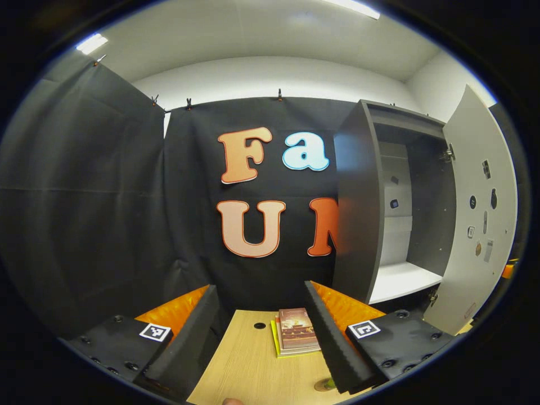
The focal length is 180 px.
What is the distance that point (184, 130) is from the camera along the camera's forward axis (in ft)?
3.047

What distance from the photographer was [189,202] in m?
0.929

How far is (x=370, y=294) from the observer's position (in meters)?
0.389

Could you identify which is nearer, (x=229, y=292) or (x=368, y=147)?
(x=368, y=147)

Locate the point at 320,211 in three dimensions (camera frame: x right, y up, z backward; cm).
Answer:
(25.6, -5.2, -87.5)

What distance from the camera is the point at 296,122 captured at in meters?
0.934

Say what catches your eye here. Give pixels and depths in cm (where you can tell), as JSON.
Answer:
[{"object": "white shelf", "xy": [402, 278]}, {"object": "grey cabinet", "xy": [356, 214], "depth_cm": 55.2}, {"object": "wooden table", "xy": [247, 365]}]

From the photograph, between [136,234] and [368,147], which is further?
[136,234]

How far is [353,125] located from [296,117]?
50.8cm

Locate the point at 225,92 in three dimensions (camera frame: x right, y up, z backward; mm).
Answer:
(-303, 898, -1035)

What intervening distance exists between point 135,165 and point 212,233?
1.884 feet

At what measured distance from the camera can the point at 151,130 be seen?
77.1 cm

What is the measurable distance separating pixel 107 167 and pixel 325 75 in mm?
1711

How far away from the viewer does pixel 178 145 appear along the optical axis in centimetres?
91.5

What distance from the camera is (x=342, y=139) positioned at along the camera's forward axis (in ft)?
2.093

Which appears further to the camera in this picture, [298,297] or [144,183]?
[298,297]

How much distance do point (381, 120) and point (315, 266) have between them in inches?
31.82

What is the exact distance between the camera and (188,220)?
2.981ft
